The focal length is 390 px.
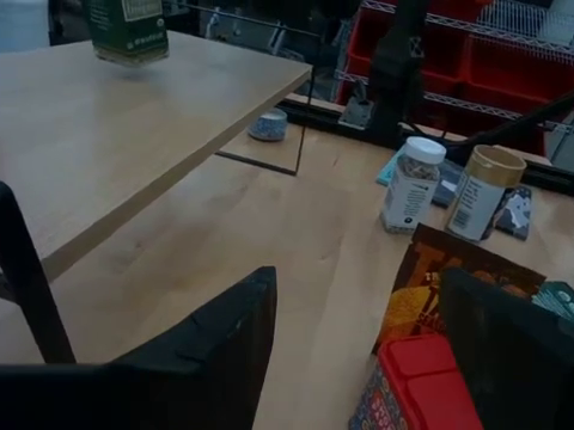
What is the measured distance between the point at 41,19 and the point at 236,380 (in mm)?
2793

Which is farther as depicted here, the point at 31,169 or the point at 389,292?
the point at 389,292

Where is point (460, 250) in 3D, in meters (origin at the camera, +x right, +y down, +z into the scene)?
(0.108, 0.022, 0.230)

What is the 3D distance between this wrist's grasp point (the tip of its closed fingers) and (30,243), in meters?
0.107

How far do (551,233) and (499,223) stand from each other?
91 millimetres

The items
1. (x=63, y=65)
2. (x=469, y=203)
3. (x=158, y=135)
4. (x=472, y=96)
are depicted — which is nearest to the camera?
(x=158, y=135)

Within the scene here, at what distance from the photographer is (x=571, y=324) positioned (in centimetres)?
6.7

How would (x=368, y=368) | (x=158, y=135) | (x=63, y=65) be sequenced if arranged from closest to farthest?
(x=158, y=135)
(x=368, y=368)
(x=63, y=65)

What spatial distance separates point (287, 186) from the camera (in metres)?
0.508

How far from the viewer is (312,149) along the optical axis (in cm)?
62.2

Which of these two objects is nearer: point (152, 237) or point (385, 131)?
point (152, 237)

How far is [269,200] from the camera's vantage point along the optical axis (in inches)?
18.75

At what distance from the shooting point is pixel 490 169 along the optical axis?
15.40 inches

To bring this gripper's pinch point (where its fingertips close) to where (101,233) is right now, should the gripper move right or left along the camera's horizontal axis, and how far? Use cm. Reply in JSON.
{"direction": "left", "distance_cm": 9.6}

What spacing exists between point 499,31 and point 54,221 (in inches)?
80.60

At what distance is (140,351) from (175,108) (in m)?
0.242

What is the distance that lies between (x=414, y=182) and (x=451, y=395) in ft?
0.868

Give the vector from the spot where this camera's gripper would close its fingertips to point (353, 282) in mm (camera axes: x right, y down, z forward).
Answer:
(44, 46, 264)

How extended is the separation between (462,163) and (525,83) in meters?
1.508

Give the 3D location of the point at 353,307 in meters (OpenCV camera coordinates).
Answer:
(0.060, 0.083, 0.344)

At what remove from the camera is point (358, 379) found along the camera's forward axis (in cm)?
28.3

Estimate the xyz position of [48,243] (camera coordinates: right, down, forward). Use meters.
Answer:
(-0.086, 0.010, 0.148)

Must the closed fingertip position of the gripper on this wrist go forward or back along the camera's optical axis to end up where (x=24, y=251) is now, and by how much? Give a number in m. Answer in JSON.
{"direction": "forward", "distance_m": 0.023}

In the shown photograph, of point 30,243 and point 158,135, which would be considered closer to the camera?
point 30,243

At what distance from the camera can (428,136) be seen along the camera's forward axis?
0.697 metres

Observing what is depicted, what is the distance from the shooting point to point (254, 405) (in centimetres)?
8.6

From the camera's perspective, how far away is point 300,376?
27.9cm
